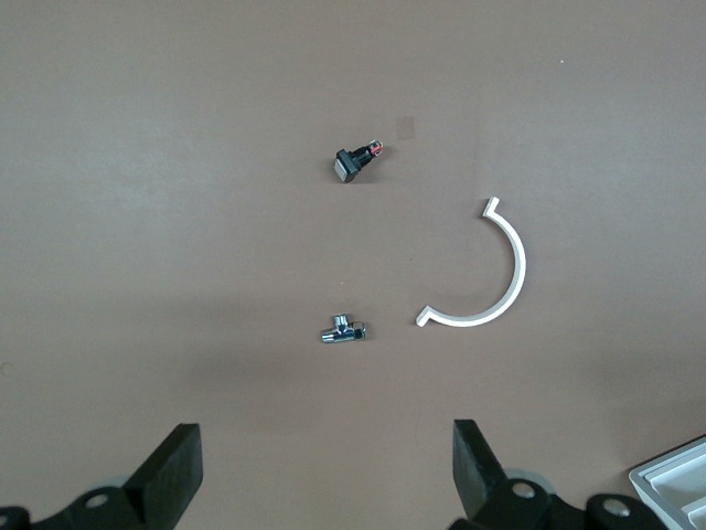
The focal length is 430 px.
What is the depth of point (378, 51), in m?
0.56
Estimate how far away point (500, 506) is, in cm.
9.9
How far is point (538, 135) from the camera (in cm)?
55.5
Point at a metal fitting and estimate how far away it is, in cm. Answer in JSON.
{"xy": [344, 331], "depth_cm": 58.5}
